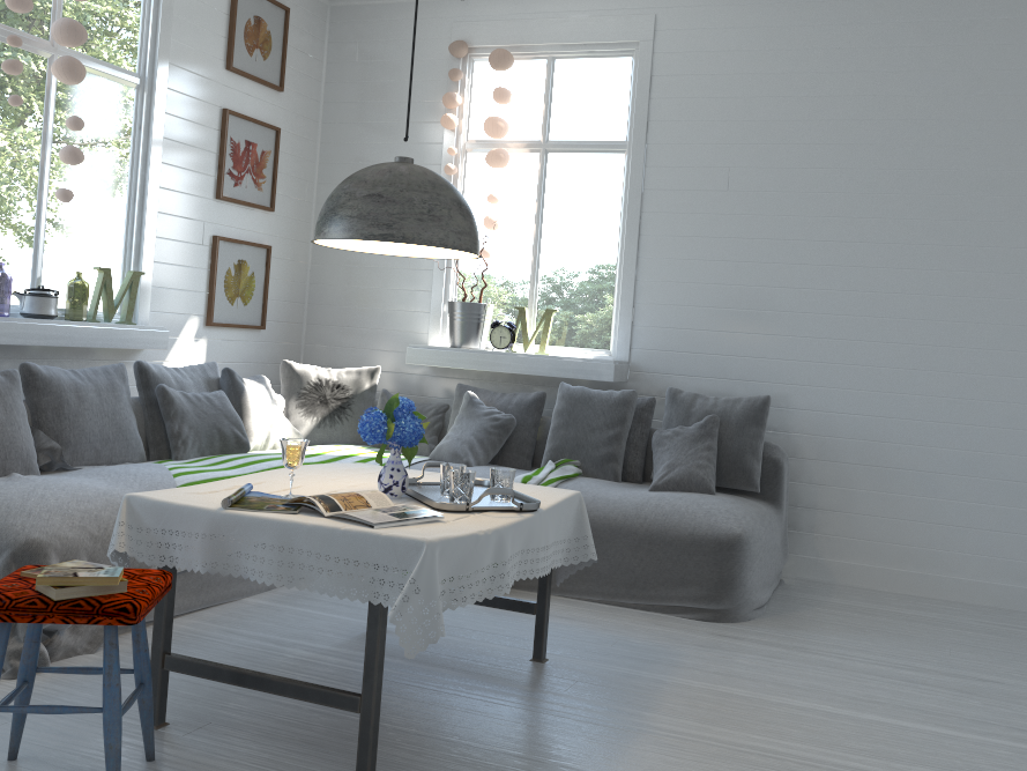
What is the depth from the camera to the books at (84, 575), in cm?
266.8
